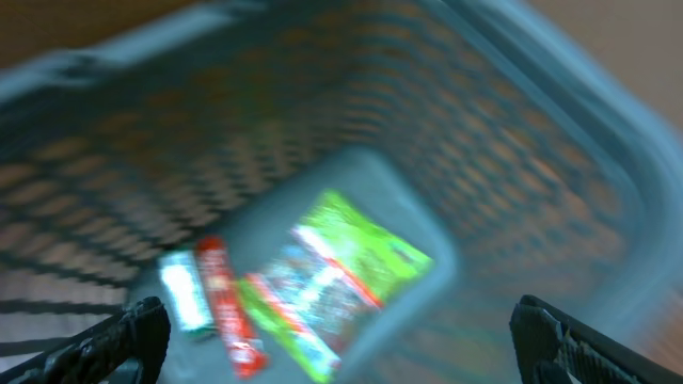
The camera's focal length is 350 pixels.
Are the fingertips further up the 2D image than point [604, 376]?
Yes.
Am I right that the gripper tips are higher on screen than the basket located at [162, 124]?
No.
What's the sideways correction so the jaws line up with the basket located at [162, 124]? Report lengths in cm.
Just about 13.6 cm left.
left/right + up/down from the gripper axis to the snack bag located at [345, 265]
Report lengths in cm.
Go 0.3 cm right and 17.9 cm down.
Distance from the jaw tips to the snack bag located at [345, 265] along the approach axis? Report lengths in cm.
I'd say 25.3 cm.
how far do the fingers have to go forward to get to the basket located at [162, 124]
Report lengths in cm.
About 18.6 cm, forward only.
